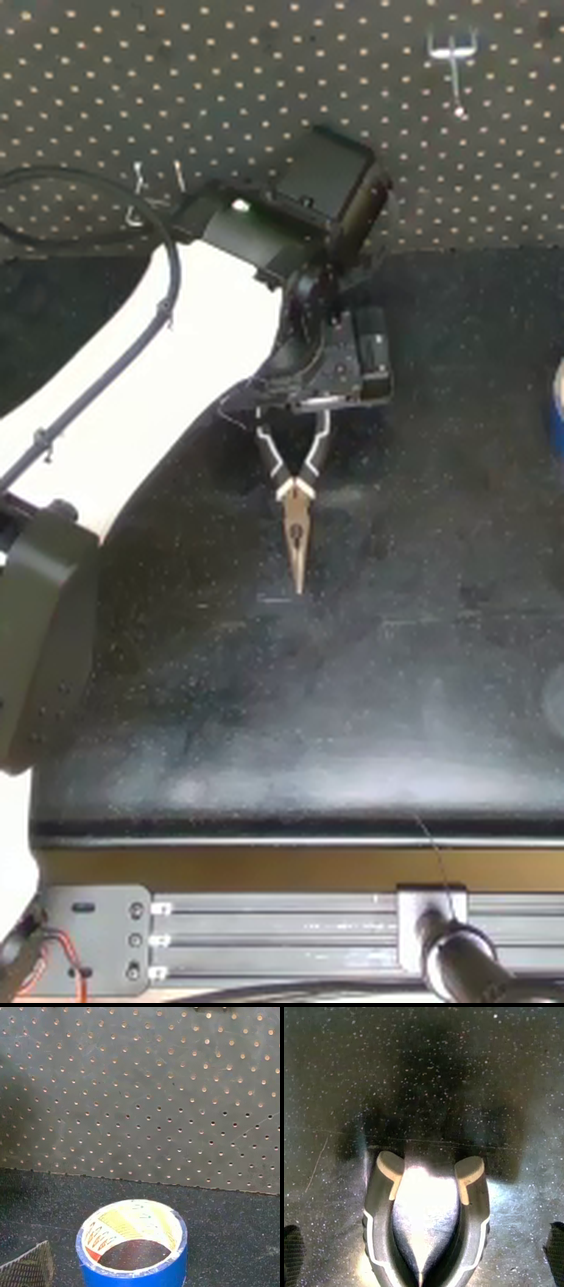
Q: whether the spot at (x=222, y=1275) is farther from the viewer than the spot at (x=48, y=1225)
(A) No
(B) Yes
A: (A) No
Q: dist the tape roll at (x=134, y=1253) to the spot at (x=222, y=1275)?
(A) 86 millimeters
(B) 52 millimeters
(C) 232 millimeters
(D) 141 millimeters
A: (A) 86 millimeters
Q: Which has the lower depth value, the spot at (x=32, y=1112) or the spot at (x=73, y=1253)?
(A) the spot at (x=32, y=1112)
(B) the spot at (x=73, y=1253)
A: (B) the spot at (x=73, y=1253)
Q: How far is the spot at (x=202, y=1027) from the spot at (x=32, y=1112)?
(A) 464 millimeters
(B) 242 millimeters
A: (B) 242 millimeters
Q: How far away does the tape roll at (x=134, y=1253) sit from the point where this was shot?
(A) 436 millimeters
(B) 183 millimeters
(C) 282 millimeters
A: (C) 282 millimeters
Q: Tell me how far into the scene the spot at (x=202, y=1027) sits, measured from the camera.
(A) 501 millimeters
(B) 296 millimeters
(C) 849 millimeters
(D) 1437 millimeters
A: (B) 296 millimeters
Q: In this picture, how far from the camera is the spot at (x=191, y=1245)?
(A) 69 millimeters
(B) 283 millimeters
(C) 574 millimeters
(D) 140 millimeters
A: (B) 283 millimeters
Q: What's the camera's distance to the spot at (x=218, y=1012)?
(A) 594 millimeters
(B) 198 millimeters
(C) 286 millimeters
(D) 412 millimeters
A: (C) 286 millimeters
